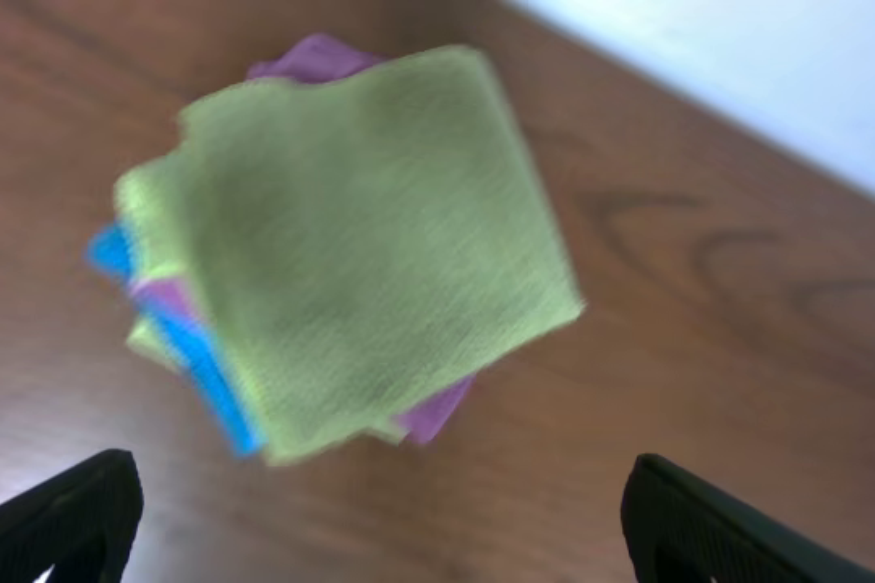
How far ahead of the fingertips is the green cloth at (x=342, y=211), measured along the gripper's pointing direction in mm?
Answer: 125 mm
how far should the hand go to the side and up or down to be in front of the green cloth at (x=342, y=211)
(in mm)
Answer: Left 13 mm / up 11 mm
